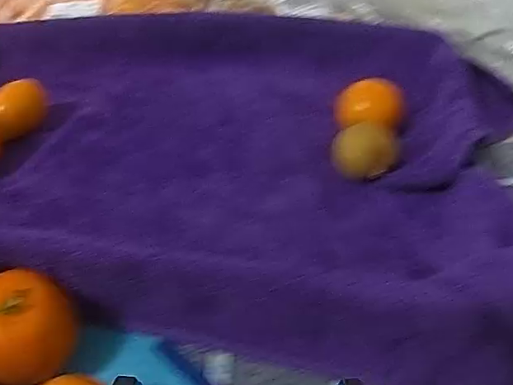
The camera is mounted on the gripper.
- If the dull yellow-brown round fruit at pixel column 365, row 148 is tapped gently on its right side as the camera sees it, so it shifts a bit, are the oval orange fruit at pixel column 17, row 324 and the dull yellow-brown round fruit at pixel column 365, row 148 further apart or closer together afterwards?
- closer together
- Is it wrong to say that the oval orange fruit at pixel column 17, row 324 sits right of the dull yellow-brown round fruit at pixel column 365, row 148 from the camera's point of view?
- yes
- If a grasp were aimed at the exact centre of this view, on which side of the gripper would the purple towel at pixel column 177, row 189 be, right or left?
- left
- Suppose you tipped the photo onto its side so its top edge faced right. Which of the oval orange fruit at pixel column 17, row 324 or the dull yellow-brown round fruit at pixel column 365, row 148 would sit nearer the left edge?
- the oval orange fruit
